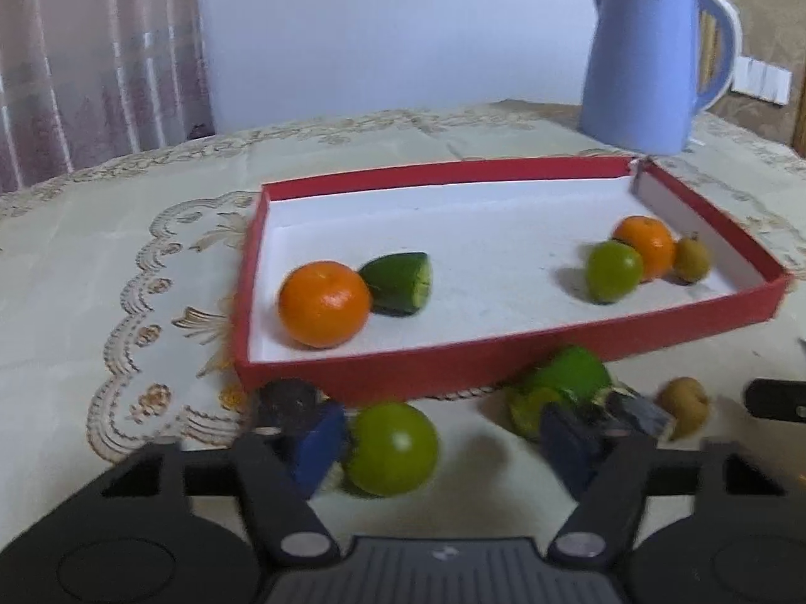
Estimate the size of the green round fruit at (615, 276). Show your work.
Real size ≈ 3.2 cm
Opposite edges: (608, 241), (620, 299)
Size in pixels = √((620 − 608)² + (299 − 241)²) = 59 px
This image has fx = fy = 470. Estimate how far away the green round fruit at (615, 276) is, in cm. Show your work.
Distance from the camera = focal length × real size / size in pixels = 470 × 3.2 / 59 = 25.5 cm
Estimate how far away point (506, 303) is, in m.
0.252
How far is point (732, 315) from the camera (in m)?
0.225
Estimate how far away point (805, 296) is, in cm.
27.4
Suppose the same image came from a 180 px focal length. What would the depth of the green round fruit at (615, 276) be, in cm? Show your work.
Distance from the camera = focal length × real size / size in pixels = 180 × 3.2 / 59 = 9.8 cm
